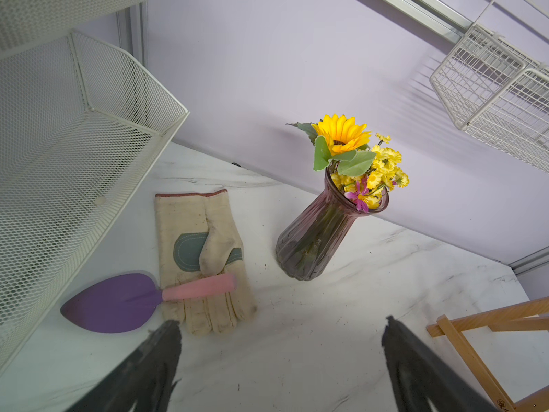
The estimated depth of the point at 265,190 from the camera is 54.5 centimeters.
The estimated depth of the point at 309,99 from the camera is 46.5 centimeters.
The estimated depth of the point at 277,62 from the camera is 42.6 centimeters.
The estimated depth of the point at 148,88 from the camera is 29.9 centimeters.
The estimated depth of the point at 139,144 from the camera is 32.9 centimeters.
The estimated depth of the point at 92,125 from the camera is 31.8 centimeters.
